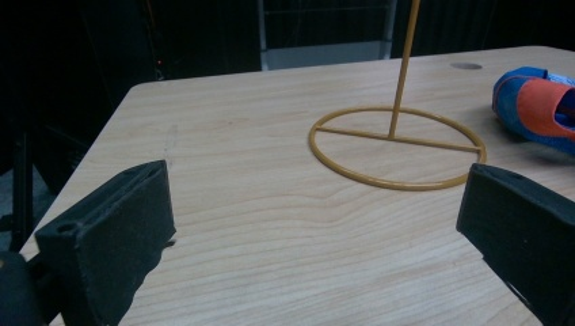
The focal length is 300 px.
Query: Is the point at x=172, y=288 more than 3 inches from where the picture was taken? Write 1 for yes and 0 for no.
Result: 1
Query: what depth is the point at x=137, y=35 at
Tell me briefly.
Result: Looks like 46.2 inches.
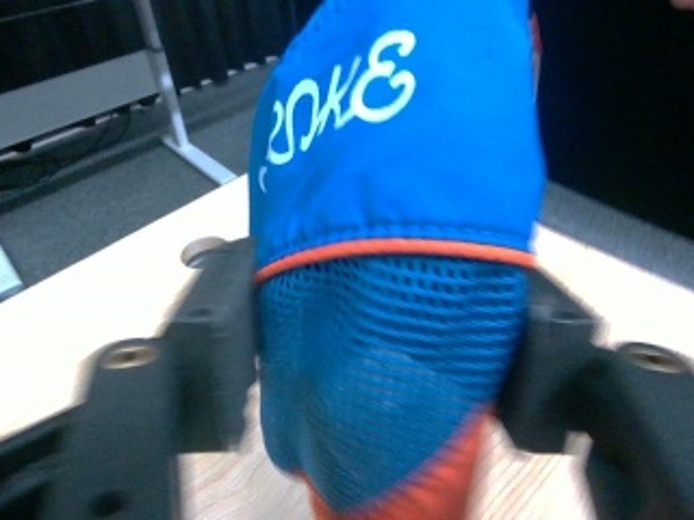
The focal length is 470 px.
Query: Is the point at x=489, y=115 more than 2 inches from where the picture was taken? Write 1 for yes and 0 for no.
Result: 1
Query: what depth is the point at x=519, y=50 at
Tell me briefly.
Result: Looks like 3.2 inches.
